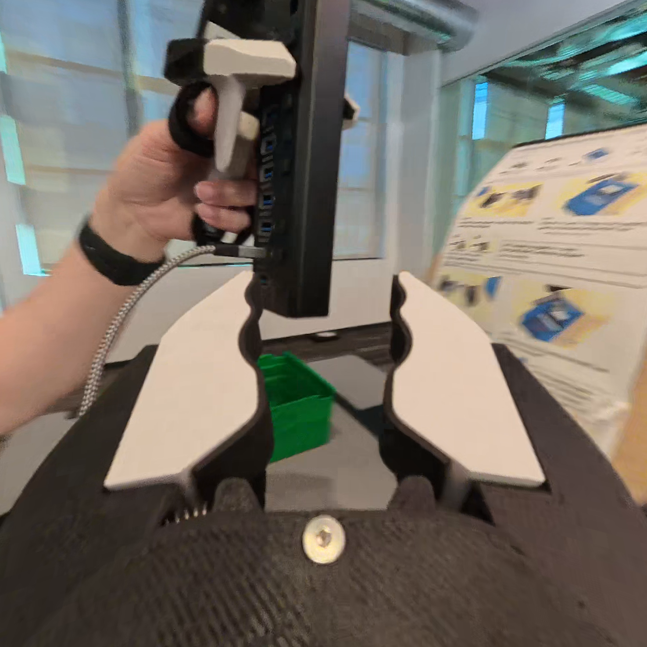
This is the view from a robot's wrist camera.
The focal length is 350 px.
Input: What's the camera's distance to the point at (94, 215)?
A. 153 mm
B. 252 mm
C. 417 mm
D. 689 mm
Output: B.
Input: Measured from the camera, is the point at (185, 457) farther than the point at (161, 140)?
A. Yes
B. No
Output: B.
Input: the point at (86, 362) or the point at (66, 169) nearer to camera
A. the point at (66, 169)
B. the point at (86, 362)
Output: B.
Input: Estimate depth: the point at (334, 287).
A. 7782 mm
B. 11561 mm
C. 3526 mm
D. 5238 mm
Output: C.
